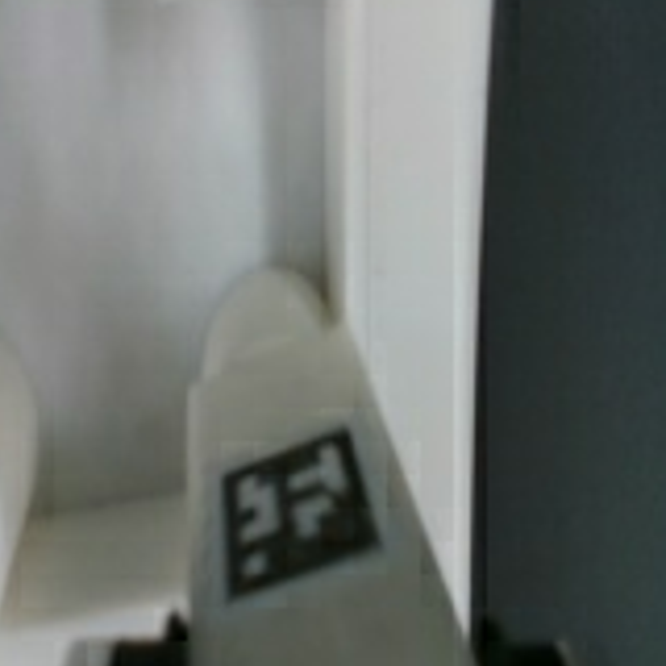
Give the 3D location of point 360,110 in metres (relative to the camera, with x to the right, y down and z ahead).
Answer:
(0.005, -0.022, 0.118)

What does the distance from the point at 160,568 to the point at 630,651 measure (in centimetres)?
12.6

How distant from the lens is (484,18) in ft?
0.383

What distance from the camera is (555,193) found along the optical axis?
154mm

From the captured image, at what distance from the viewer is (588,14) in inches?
5.78

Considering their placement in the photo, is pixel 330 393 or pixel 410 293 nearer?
pixel 330 393

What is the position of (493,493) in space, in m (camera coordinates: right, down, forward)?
(0.040, 0.023, 0.168)

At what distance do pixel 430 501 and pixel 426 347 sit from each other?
19 millimetres

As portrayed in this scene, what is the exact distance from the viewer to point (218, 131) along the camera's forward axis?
140mm

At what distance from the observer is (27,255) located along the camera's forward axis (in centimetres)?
14.0

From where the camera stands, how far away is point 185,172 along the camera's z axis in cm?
14.1

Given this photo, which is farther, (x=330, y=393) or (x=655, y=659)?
(x=655, y=659)

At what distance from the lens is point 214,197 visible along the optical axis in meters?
0.143

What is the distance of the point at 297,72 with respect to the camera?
0.459 feet

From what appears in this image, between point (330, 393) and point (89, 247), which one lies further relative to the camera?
point (89, 247)

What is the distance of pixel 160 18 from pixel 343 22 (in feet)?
0.132

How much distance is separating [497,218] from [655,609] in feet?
0.257
